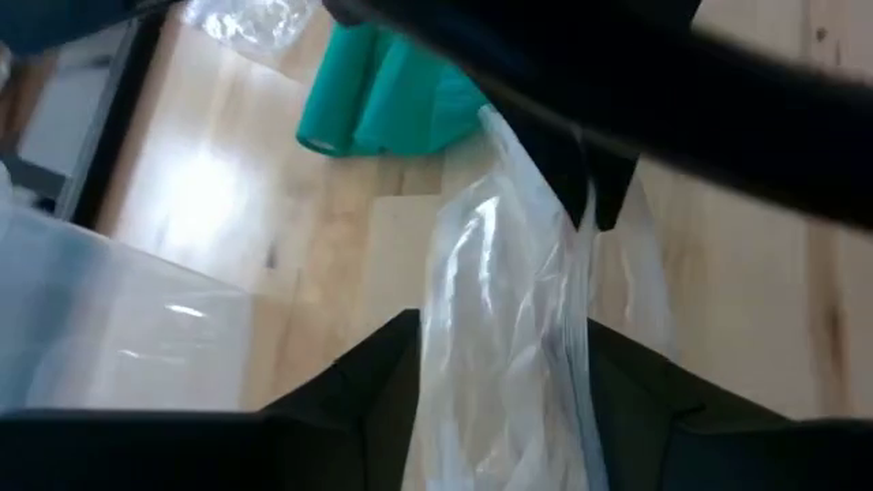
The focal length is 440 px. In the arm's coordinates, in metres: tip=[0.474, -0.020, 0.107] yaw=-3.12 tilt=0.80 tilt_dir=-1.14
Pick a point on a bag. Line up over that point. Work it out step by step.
Bag: at (505, 437)
Going straight down, the gripper lands at: (553, 369)
Offset right in the picture ~ -0.022 m
Offset up in the picture ~ -0.029 m
Picture right, in the arm's axes = (cos(yaw), sin(yaw)) = (cos(-3.12), sin(-3.12)) = (-1.000, -0.022)
Picture up, in the arm's axes = (-sin(yaw), cos(yaw)) = (0.022, -1.000)
Move = offset right * picture right + offset up * picture up = -0.022 * (-1.000, -0.022) + (-0.029) * (0.022, -1.000) = (0.021, 0.029) m
New position = tip + move = (0.474, -0.020) + (0.021, 0.029) = (0.495, 0.009) m
Distance to move = sqrt(0.021**2 + 0.029**2) = 0.036 m
Lined up before the move (within 0.02 m)? 0.036 >= 0.02, so no
